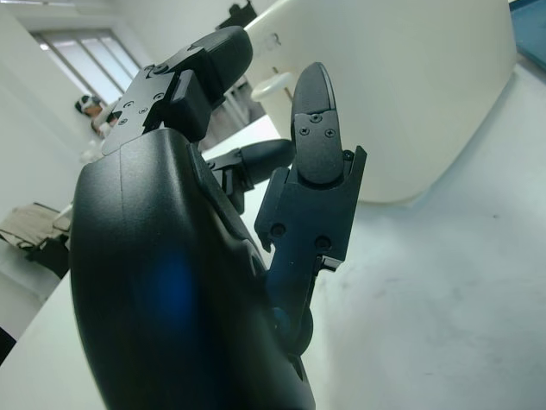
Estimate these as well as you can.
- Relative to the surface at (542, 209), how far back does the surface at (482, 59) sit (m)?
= 0.040
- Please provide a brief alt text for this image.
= Black robotic fingers near a rounded white object on a light tabletop.
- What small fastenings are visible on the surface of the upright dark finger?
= Small screw heads
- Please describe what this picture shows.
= A black mechanical hand with jointed fingers is held over a pale surface beside a large white object with rounded edges, with a bright room in the background.
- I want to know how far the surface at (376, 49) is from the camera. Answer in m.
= 0.144
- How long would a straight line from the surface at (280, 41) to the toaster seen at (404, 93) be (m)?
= 0.083
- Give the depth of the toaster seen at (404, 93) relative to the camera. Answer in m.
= 0.157
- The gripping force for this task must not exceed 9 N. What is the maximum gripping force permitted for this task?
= The maximum permitted gripping force is 9 N.
